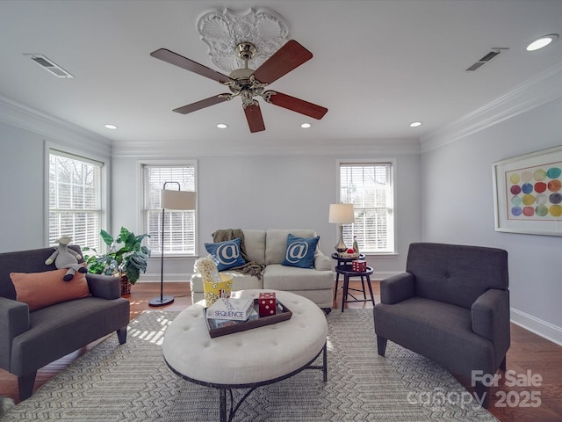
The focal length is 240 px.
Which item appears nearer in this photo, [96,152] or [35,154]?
[35,154]

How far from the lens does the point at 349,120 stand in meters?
3.22

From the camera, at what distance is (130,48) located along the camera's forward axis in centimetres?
178

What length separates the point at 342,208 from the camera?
3271 mm

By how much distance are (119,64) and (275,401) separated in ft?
9.24

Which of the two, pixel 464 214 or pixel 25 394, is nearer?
pixel 25 394

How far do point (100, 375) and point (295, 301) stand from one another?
1614mm

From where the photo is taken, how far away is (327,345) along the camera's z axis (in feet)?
7.31

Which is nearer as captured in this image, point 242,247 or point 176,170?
point 242,247

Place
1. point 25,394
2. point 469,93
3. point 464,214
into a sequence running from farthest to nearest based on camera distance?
1. point 464,214
2. point 469,93
3. point 25,394

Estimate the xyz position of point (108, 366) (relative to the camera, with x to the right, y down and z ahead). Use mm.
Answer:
(-1419, 1275, 1955)

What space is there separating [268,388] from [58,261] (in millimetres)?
2156

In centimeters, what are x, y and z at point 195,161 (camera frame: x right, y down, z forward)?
(-151, -87, 419)

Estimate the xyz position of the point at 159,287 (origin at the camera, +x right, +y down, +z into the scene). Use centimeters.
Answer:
(-200, 126, 391)

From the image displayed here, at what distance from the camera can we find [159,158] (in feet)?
13.8

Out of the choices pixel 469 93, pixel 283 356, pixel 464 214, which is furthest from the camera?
pixel 464 214

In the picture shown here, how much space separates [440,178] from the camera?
3.74 m

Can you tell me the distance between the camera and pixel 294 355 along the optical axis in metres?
1.29

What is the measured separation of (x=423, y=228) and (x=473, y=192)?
46.3 inches

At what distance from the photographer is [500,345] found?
62.6 inches

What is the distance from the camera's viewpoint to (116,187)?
4.20 meters

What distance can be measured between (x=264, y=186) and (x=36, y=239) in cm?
310

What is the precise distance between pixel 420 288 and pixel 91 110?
4115mm
